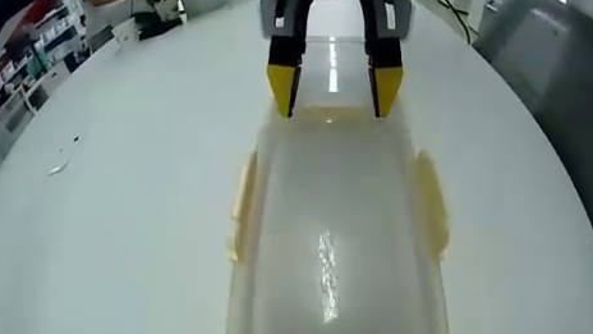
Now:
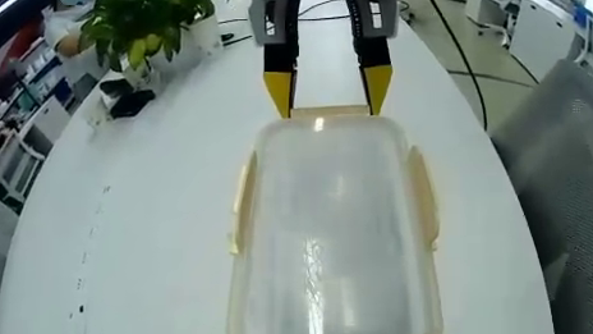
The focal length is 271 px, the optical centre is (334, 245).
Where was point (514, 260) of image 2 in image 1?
[501, 96]
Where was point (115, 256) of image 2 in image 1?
[128, 96]
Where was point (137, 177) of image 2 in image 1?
[163, 55]
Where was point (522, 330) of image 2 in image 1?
[523, 135]
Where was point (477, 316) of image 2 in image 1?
[475, 112]
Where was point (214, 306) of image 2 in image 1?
[222, 93]
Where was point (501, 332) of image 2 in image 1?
[503, 128]
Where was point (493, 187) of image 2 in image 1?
[476, 62]
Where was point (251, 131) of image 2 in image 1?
hidden
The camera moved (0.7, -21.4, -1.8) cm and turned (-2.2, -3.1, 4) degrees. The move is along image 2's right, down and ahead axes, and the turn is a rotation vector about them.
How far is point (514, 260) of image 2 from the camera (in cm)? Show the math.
Match in image 1: (501, 96)
Lens distortion: too large to triangulate
Depth by eye ≈ 23.8 cm
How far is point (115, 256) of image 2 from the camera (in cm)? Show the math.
Match in image 1: (128, 96)
Lens distortion: too large to triangulate
Depth by eye ≈ 27.9 cm
